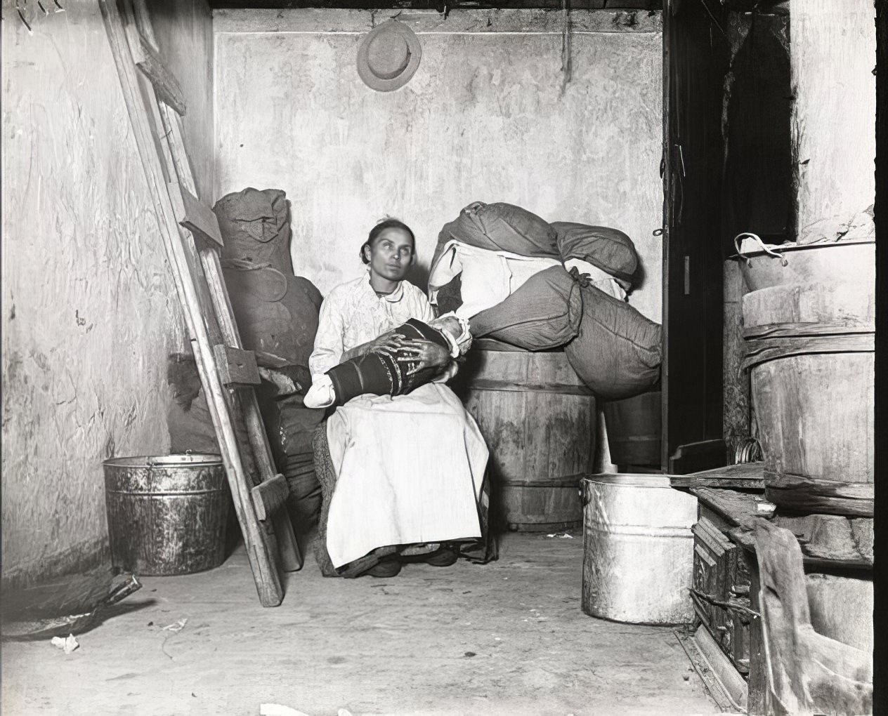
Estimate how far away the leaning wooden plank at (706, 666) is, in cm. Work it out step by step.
Endpoints: (678, 628), (744, 714)
Real size ~ 30.3 cm
Size in the image = sqrt((744 - 678)**2 + (714 - 628)**2) = 108 px
Focal length ~ 850 px
Distance = focal length * real size / size in the image = 850 * 30.3 / 108 = 238.5 cm
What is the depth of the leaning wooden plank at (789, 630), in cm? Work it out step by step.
Endpoints: (787, 529), (808, 715)
Real size ~ 38.3 cm
Size in the image = sqrt((808 - 787)**2 + (715 - 529)**2) = 187 px
Distance = focal length * real size / size in the image = 850 * 38.3 / 187 = 174.1 cm
